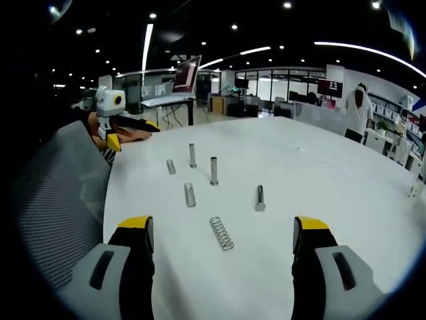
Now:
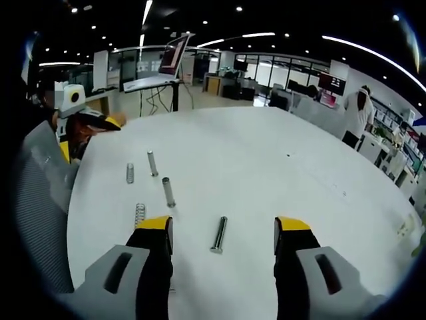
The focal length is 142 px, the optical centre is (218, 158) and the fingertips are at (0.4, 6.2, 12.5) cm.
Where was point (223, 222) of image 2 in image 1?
[260, 189]
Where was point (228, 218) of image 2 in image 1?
[263, 188]
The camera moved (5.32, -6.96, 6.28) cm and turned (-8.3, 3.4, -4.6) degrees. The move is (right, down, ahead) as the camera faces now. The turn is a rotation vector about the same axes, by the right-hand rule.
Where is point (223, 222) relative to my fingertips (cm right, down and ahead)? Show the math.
In image 1: (260, 189)
Lens distortion: small
Without the rotation = (260, 189) rotated by (8.3, -3.4, 4.6) degrees = (248, 170)
Disparity in y = 170 − 222 = -52 px
Pixels from centre = 170 − 158 = 12 px
Depth = (focal length × move down − pixels from centre × move ahead) / disparity = (142 × (-6.96) − 12 × 6.28) / (-52) = (-988.32 − 75.36) / (-52) = -1063.68 / (-52) = 20.5 cm
Right of the camera ≈ 0.7 cm
Down from the camera ≈ 10.0 cm
Offset = (right, down, depth) − fingertips = (0.7, 10.0, 20.5) − (0.4, 6.2, 12.5) = (0.3, 3.8, 8.0) cm
Would the fingertips close on that exact spot? no
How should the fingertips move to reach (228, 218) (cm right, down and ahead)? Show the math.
In image 1: (263, 188)
Lens distortion: small
Without the rotation = (263, 188) rotated by (8.3, -3.4, 4.6) degrees = (251, 170)
Disparity in y = 170 − 218 = -48 px
Pixels from centre = 170 − 158 = 12 px
Depth = (focal length × move down − pixels from centre × move ahead) / disparity = (142 × (-6.96) − 12 × 6.28) / (-48) = (-988.32 − 75.36) / (-48) = -1063.68 / (-48) = 22.2 cm
Right of the camera ≈ 1.7 cm
Down from the camera ≈ 10.0 cm
Offset = (right, down, depth) − fingertips = (1.7, 10.0, 22.2) − (0.4, 6.2, 12.5) = (1.3, 3.8, 9.7) cm
Would the fingertips close on that exact spot? no
